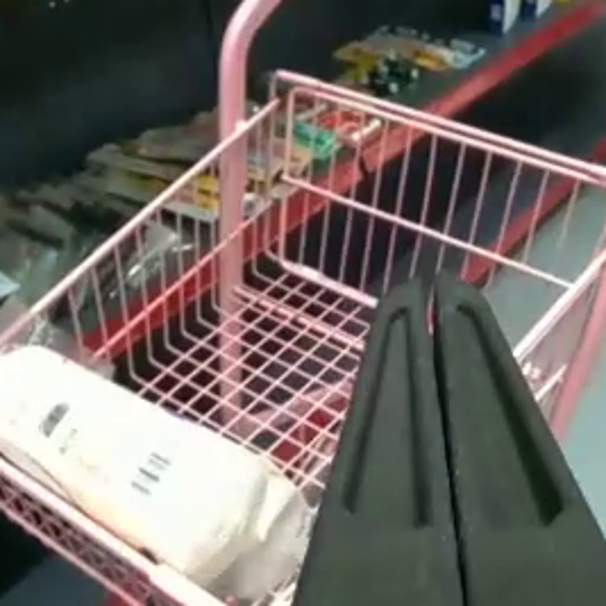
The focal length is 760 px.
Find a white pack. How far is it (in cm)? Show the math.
Location: (130, 466)
Edges: (106, 527), (171, 416)
Apparent size = √((171 - 106)² + (527 - 416)²) = 129 px
Actual size ≈ 7.4 cm
Distance from the camera = focal length × actual size / apparent size = 760 × 7.4 / 129 = 43.6 cm
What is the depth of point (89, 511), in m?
0.45
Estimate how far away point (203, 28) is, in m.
1.11
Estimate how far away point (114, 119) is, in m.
1.06
